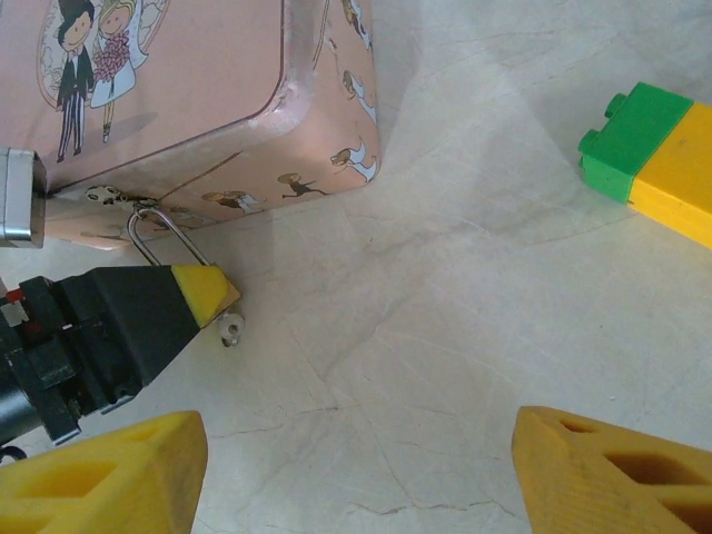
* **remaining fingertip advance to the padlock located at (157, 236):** 218 mm.
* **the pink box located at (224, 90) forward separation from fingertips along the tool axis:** 121 mm.
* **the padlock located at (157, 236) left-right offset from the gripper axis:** Left 140 mm.
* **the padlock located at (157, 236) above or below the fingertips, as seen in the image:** Above.
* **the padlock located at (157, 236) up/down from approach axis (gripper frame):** Down 43 mm.
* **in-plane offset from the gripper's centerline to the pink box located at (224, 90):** Left 53 mm, up 59 mm.
